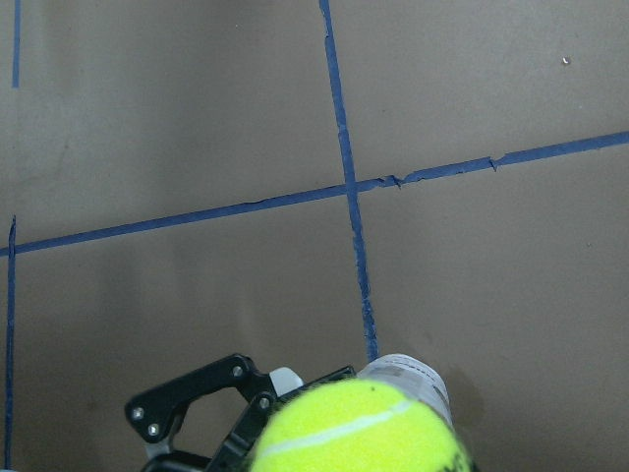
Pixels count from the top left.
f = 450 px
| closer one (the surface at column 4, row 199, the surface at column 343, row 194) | The surface at column 343, row 194 |
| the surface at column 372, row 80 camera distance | 443mm |
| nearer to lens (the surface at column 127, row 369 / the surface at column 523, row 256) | The surface at column 523, row 256 |
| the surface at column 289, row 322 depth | 425mm |
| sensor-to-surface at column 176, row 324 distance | 455mm |
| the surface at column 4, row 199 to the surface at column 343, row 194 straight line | 412mm |
